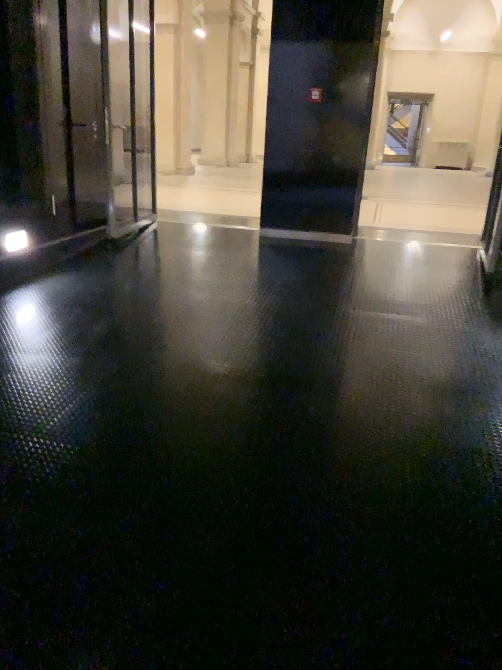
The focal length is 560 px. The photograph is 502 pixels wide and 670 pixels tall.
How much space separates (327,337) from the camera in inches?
144

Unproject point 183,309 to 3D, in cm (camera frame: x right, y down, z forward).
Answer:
(-49, -14, 406)

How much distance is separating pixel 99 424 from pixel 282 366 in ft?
3.68

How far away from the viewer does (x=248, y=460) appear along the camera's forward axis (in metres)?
2.42

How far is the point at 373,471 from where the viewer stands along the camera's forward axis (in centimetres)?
237

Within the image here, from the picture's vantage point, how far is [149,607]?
171 centimetres

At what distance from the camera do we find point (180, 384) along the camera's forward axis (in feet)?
9.92

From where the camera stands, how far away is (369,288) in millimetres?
4668

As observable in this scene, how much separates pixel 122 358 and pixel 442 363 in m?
1.92

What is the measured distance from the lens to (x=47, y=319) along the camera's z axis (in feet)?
12.6

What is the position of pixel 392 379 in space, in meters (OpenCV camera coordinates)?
(0.80, 0.29, 3.15)

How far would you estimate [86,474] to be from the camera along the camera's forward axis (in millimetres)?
2289

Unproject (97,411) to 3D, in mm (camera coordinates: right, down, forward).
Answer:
(-751, 408, 2727)

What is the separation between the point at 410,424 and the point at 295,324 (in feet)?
4.27

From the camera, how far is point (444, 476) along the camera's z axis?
2.35 metres
